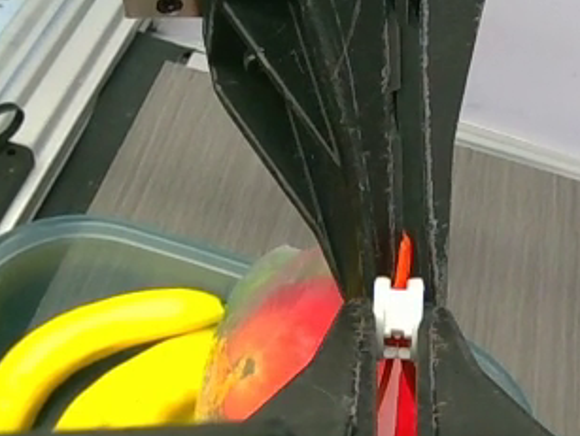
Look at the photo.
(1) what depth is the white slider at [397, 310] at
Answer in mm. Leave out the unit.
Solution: 136
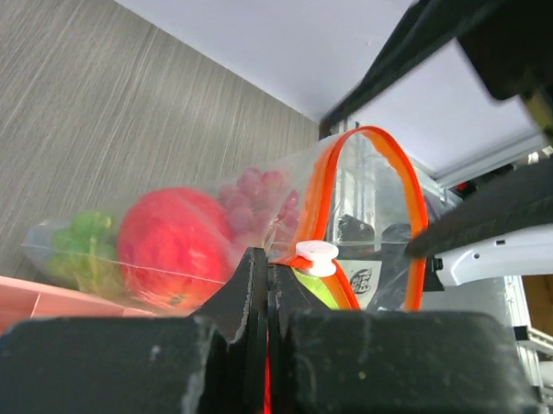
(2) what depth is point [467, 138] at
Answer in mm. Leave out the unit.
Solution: 695
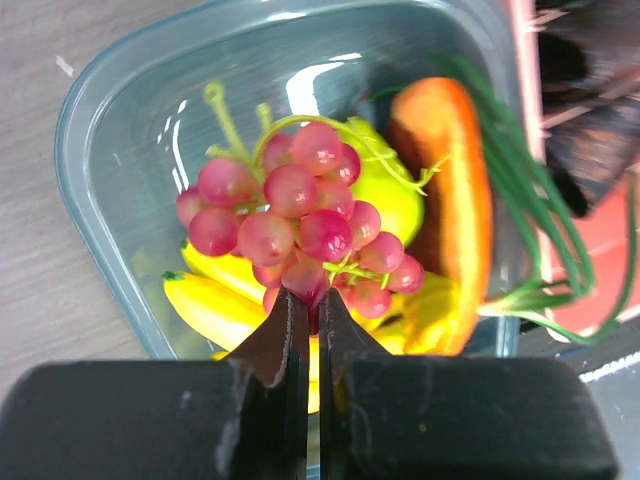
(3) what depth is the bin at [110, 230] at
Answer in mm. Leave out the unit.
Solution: 211
